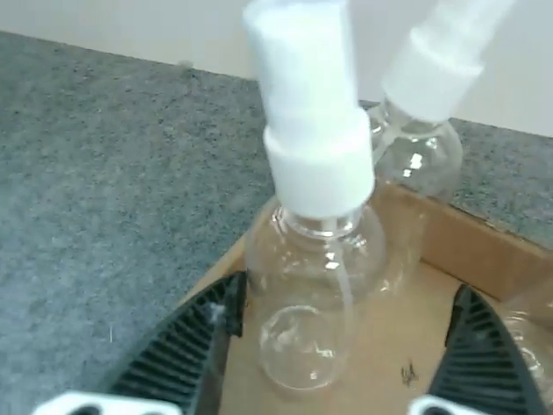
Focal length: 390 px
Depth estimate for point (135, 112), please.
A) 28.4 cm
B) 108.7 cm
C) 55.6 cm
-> A)
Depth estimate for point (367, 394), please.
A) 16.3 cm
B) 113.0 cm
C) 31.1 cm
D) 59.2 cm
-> A)
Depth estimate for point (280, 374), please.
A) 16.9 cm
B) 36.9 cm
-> A)
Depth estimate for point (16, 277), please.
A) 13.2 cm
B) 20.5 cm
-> B)
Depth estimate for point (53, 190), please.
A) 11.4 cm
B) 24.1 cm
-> B)
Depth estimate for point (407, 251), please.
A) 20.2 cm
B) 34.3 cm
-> A)
